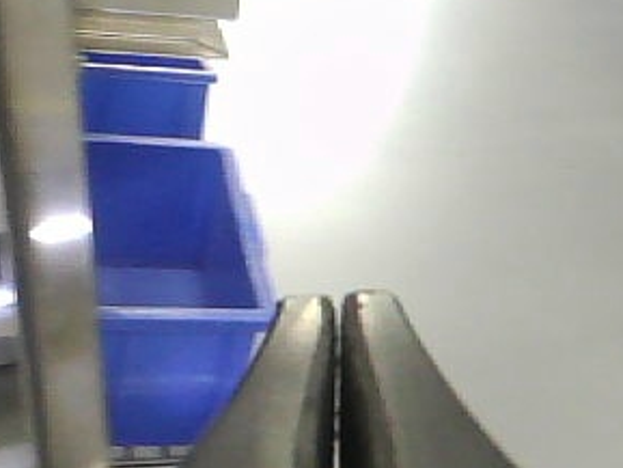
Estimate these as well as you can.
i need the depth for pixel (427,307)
1.67 meters

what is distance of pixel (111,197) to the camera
1.31 meters

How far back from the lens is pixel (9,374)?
0.77 meters

